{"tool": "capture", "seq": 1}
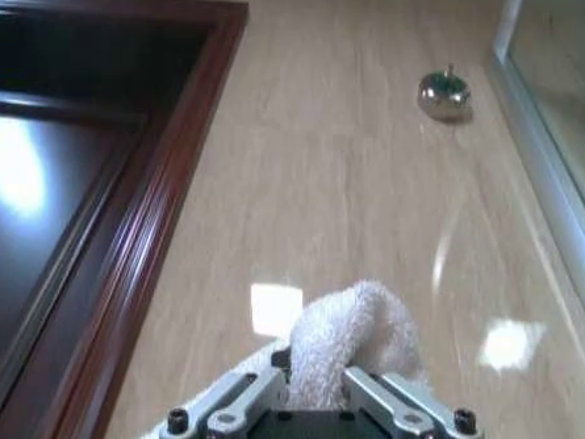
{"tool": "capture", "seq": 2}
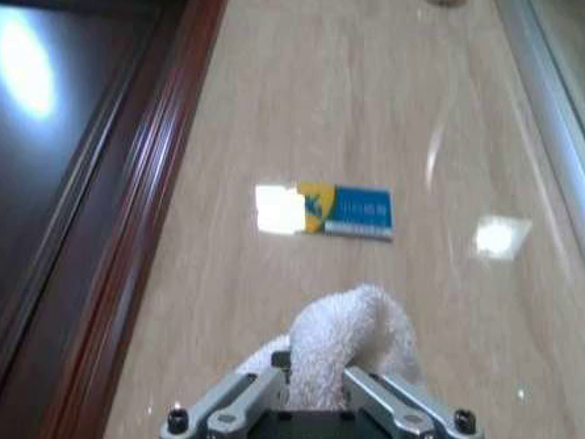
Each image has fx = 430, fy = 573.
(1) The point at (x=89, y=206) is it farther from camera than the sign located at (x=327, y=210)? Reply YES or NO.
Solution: YES.
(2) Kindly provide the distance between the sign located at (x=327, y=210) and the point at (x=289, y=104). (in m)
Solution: 0.168m.
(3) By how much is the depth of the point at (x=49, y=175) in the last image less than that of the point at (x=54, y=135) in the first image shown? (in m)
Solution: 0.180m.
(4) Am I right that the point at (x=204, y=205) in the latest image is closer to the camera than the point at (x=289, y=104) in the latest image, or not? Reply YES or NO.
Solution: YES.
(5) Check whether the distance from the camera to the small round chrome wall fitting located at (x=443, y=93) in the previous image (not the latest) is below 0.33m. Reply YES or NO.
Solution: NO.
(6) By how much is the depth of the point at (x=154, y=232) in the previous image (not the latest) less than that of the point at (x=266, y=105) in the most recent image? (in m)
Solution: 0.083m.
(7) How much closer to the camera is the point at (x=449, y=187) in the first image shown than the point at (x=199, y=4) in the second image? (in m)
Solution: 0.133m.
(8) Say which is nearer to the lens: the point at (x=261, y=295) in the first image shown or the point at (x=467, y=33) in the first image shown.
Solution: The point at (x=261, y=295) in the first image shown.
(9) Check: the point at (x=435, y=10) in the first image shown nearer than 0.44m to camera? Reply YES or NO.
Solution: NO.
